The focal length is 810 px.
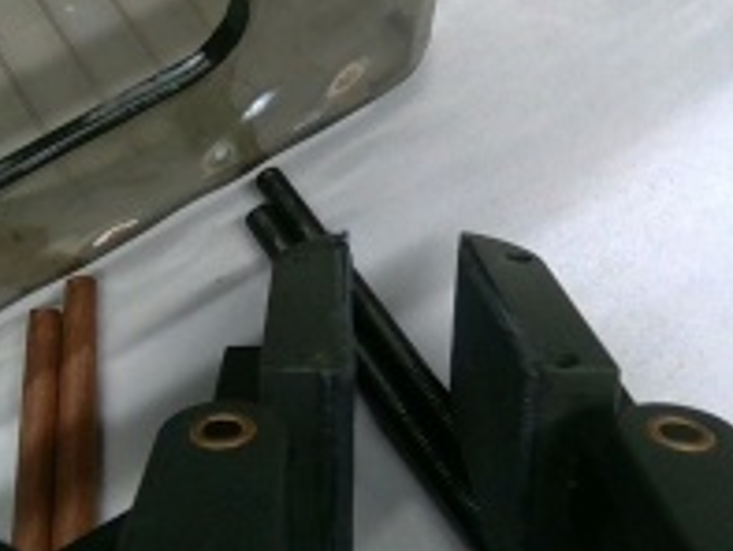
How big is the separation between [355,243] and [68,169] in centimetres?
4.4

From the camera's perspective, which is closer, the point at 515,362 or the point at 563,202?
the point at 515,362

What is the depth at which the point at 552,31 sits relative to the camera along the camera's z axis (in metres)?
0.14

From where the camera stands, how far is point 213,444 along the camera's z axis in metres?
0.07

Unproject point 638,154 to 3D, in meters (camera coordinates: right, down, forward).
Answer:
(0.043, -0.019, 0.128)

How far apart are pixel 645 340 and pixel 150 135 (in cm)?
7.5

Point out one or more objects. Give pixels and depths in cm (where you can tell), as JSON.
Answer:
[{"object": "black chopsticks", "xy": [362, 318]}, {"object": "brown chopsticks", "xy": [57, 403], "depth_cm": 11.1}]

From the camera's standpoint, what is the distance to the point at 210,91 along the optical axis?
98 millimetres

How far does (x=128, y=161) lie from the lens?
0.10 metres

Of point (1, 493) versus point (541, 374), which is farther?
point (1, 493)

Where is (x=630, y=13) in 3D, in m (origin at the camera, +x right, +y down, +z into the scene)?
(0.045, -0.044, 0.137)

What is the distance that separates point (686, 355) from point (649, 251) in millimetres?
16

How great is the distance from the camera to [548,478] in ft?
0.24

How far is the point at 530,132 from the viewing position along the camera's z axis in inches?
5.09

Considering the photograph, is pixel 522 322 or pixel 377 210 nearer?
pixel 522 322

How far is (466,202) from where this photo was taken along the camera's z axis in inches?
4.92

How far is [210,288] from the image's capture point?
0.12m

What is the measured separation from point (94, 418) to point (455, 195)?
0.06m
